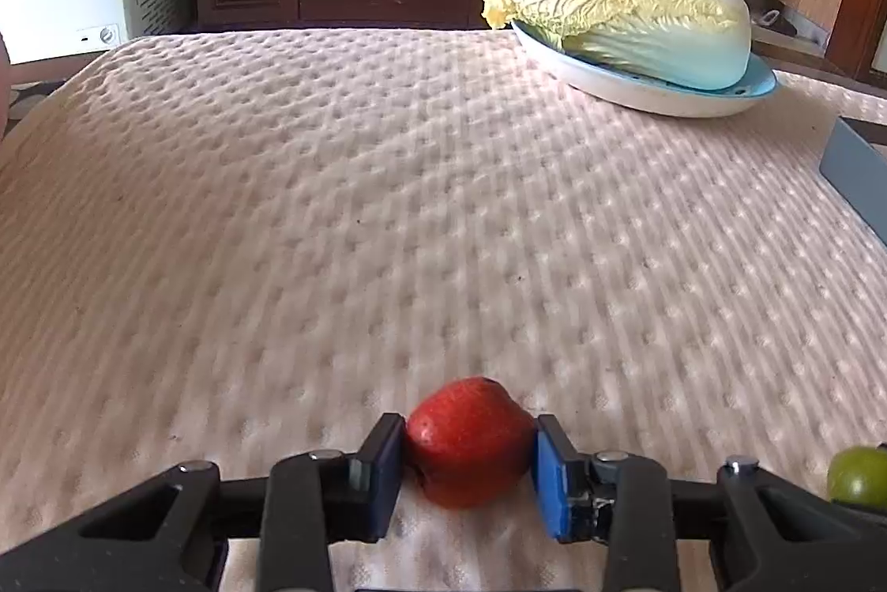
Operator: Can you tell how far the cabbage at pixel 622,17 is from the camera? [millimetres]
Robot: 360 millimetres
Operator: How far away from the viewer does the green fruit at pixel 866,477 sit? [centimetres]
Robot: 13.8 centimetres
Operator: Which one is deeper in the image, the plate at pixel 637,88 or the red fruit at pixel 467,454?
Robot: the plate
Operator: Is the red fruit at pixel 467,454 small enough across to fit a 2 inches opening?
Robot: yep
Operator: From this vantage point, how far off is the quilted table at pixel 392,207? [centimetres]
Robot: 26.1 centimetres
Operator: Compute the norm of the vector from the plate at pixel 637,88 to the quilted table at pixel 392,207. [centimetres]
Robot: 17.5 centimetres
